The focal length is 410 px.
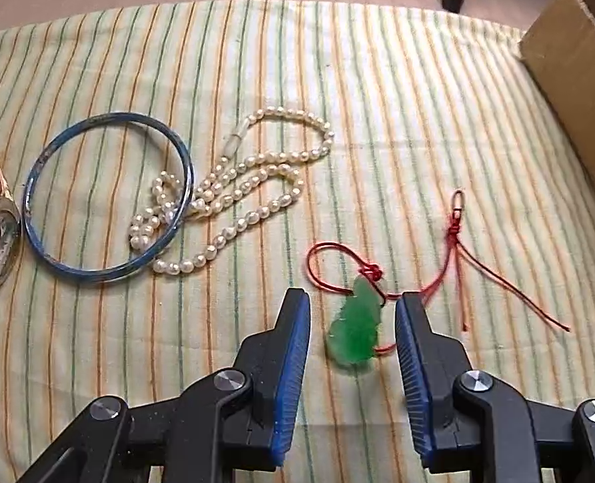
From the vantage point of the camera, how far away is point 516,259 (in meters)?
0.157

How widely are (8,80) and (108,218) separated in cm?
9.7

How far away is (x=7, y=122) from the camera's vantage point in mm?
142

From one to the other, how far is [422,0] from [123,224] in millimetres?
231

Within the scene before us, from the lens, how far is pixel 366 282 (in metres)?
0.140

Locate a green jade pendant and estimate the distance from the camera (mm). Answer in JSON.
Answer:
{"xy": [356, 328], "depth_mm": 134}

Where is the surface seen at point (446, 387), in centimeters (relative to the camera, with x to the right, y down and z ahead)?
(3.0, 3.1, 7.7)

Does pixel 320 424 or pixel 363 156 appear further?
pixel 363 156

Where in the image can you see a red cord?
(458, 255)

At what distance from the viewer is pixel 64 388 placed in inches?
4.41

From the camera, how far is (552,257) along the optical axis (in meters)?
0.160

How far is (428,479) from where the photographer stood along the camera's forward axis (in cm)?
11.8

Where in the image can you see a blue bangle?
(106, 200)

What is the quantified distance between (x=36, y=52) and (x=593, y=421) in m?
0.245

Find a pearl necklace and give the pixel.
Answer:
(238, 190)

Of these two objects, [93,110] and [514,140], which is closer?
[93,110]

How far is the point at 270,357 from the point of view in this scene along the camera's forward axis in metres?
0.090

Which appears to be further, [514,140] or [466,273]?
[514,140]

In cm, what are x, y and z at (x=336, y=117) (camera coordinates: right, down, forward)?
(1.6, -5.3, 17.1)

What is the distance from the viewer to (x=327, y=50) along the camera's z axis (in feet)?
0.614

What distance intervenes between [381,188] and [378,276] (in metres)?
0.039
